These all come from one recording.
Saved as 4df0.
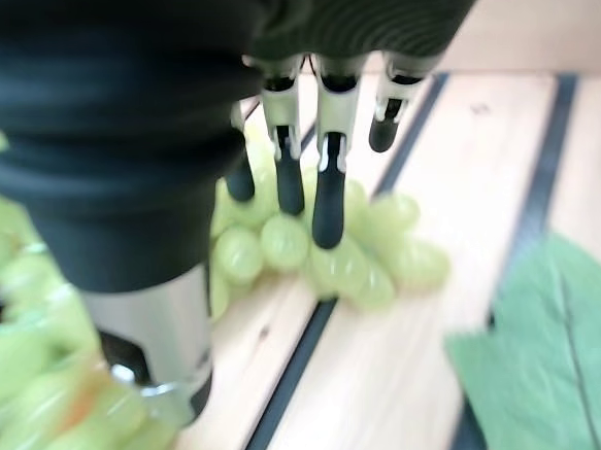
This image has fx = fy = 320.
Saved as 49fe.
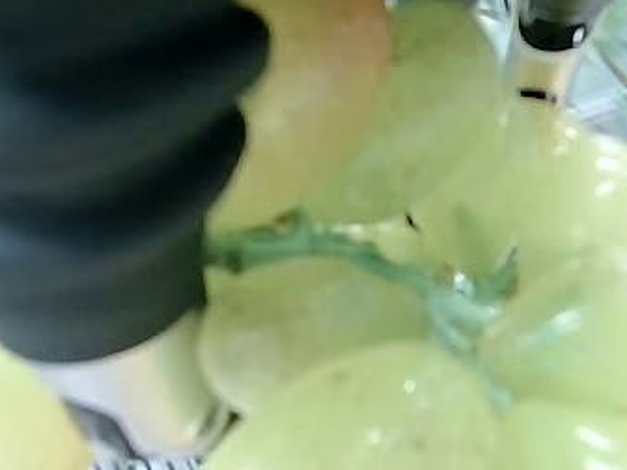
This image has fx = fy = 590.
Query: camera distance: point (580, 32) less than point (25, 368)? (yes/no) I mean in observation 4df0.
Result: no
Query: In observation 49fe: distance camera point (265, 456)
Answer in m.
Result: 0.070 m
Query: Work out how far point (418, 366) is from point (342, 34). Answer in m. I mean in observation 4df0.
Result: 0.137 m
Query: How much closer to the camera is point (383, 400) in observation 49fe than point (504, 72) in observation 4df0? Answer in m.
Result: 0.173 m
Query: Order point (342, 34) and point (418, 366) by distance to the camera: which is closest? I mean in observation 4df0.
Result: point (342, 34)
